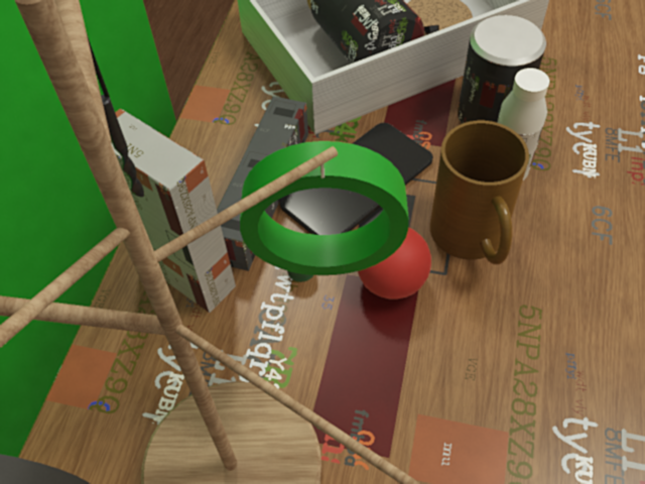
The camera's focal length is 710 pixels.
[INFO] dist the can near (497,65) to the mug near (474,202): 0.160 metres.
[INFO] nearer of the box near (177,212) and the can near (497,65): The box.
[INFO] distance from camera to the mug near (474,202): 0.613 metres.
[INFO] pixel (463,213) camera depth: 0.630 metres.
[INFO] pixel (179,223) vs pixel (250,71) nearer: Pixel (179,223).
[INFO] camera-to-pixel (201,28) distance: 2.084 metres.
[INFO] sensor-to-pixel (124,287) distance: 0.678 metres.
